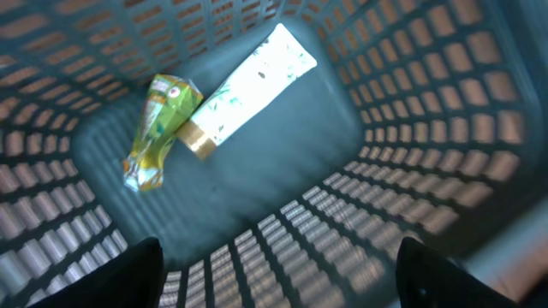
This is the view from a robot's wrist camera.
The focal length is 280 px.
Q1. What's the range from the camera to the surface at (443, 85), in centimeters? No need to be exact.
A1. 27 centimeters

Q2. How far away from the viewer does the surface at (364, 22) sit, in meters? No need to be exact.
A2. 0.31 meters

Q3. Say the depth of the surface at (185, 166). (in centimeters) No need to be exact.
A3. 37 centimeters

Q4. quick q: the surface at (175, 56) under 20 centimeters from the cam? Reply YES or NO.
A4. NO

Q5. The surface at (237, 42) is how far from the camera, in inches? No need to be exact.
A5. 15 inches

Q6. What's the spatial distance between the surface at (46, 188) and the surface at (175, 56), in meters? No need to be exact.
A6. 0.19 meters

